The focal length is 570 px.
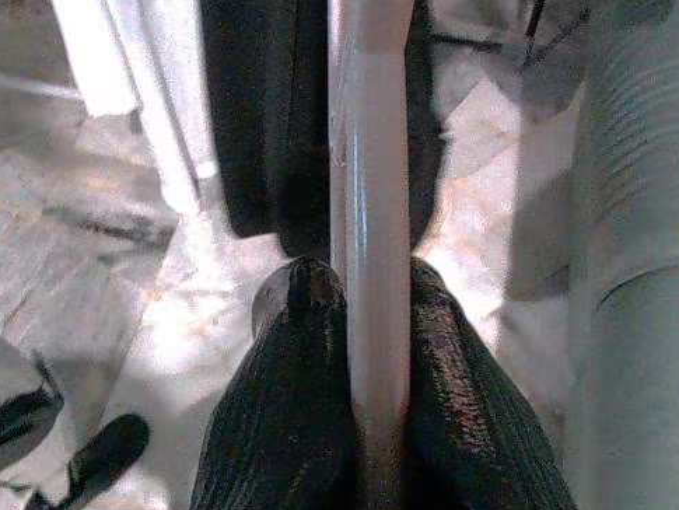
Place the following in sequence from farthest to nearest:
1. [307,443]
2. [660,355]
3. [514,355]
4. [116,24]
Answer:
[514,355] → [116,24] → [660,355] → [307,443]

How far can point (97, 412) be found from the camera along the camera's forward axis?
0.828 metres

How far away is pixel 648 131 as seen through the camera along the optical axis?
57.6 centimetres

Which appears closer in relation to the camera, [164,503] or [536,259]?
[164,503]

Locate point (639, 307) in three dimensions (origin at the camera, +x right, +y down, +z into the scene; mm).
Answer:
(259, 45, 507)

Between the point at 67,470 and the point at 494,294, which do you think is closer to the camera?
the point at 67,470

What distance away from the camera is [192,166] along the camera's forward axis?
94.1cm

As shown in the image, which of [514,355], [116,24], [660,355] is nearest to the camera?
[660,355]

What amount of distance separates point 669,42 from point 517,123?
1.502 ft

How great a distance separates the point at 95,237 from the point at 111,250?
4.2 centimetres

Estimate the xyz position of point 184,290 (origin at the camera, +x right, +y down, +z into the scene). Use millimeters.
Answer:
(-256, 59, 925)

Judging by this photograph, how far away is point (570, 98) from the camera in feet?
3.617

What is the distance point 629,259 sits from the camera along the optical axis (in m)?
0.532

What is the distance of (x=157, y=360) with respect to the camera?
866 millimetres

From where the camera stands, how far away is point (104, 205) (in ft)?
3.313

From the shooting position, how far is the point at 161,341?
88.2cm

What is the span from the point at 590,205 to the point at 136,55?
58.1cm

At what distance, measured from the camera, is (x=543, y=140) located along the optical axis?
105.8 centimetres

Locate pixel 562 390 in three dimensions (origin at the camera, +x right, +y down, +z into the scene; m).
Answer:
(0.326, 0.198, 0.857)

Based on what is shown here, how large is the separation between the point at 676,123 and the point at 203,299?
68.1 cm

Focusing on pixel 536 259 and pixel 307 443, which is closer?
pixel 307 443

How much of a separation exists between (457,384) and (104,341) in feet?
2.994

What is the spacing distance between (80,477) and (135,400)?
135mm
